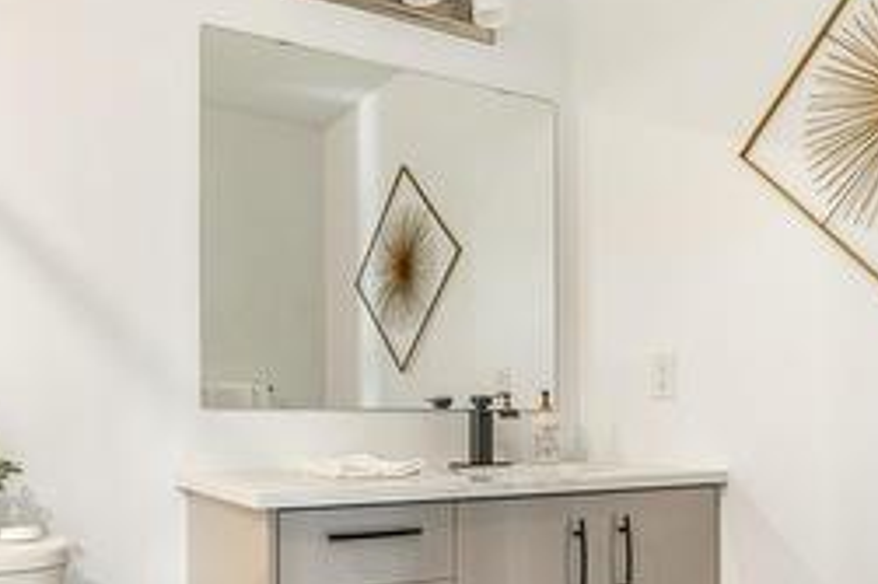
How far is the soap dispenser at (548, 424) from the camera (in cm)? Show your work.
Edge pixels: (545, 388), (547, 461)
Physical size: about 21.6 cm
Size in pixels = sqrt((547 - 545)^2 + (461 - 388)^2) = 73 px
Focal length: about 840 px
Distance from the camera = focal length * physical size / size in pixels = 840 * 21.6 / 73 = 248.5 cm
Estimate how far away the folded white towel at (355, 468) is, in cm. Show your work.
Edge pixels: (301, 465), (423, 467)
Physical size: about 28.1 cm
Size in pixels = sqrt((423 - 301)^2 + (467 - 465)^2) = 122 px
Distance from the camera = focal length * physical size / size in pixels = 840 * 28.1 / 122 = 193.5 cm
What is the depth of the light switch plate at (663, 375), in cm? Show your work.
Edge pixels: (661, 351), (661, 400)
Physical size: about 13.8 cm
Size in pixels = 400 - 351 = 49 px
Distance from the camera = focal length * physical size / size in pixels = 840 * 13.8 / 49 = 236.6 cm
